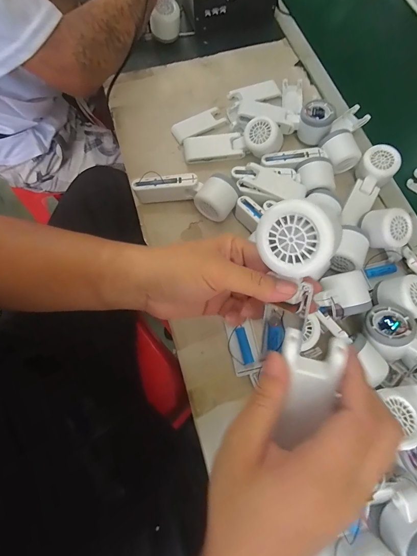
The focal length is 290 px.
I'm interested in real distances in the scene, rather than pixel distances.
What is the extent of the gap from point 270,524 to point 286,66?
709 millimetres

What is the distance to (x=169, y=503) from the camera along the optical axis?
1.447ft

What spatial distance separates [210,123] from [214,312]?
39.5cm

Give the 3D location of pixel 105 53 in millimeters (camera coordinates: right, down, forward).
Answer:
(-162, -357, 438)

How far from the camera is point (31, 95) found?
1.882 ft

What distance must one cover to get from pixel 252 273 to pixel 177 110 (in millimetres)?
452

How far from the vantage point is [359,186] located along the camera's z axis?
45.5 cm

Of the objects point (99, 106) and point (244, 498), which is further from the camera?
point (99, 106)

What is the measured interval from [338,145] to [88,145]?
22.45 inches

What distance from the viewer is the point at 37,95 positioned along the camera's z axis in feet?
1.895

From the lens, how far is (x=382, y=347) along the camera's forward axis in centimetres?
36.7

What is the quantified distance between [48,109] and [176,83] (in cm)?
30.2

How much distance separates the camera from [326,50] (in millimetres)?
1453

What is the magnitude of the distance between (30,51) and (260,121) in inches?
13.61

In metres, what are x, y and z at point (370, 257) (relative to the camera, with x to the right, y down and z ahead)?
(0.257, -0.035, 0.448)

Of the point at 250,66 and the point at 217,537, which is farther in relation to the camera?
the point at 250,66

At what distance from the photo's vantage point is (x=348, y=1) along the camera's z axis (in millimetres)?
1314

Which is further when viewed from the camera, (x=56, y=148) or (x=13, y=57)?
(x=56, y=148)

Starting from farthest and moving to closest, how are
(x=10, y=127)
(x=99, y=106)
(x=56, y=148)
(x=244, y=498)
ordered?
(x=99, y=106) → (x=56, y=148) → (x=10, y=127) → (x=244, y=498)

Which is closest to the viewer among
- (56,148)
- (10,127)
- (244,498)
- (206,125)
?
(244,498)

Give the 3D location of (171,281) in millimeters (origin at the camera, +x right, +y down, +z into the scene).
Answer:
(-28, 1, 233)

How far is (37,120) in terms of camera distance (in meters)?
0.598

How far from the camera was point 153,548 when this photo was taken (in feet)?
1.356
